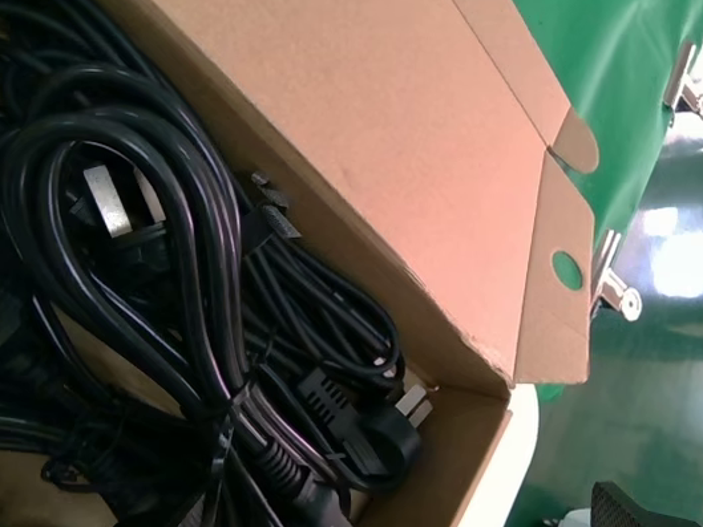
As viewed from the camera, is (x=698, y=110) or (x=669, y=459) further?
(x=669, y=459)

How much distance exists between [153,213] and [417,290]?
0.104 meters

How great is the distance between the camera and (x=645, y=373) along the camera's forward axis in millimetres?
1918

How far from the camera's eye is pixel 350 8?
21.9 cm

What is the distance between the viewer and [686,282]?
2.091 meters

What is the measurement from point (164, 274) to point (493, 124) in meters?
0.195

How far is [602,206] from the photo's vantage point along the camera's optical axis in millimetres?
388

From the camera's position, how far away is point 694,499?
7.118ft

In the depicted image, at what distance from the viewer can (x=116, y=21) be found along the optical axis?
16.3cm

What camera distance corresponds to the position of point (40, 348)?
16.5 centimetres

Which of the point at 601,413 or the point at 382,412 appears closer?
the point at 382,412

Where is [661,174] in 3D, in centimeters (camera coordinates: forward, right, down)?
(197.7, 121.3, -34.9)

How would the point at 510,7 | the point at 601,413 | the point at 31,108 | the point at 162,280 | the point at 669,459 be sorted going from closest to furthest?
the point at 31,108, the point at 162,280, the point at 510,7, the point at 601,413, the point at 669,459

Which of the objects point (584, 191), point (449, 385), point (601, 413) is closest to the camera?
point (449, 385)

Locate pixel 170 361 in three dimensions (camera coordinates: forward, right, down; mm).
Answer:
(172, -59, 32)

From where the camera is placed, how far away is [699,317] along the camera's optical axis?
7.073ft

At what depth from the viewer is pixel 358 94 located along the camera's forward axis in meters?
0.212

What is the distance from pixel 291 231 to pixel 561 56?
0.267 m

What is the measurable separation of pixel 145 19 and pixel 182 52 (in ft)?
0.044

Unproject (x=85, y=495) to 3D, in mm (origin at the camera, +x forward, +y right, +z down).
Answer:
(190, -96, 84)

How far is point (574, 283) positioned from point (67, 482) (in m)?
0.263

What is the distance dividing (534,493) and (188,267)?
5.526ft

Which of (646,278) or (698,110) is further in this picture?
(646,278)
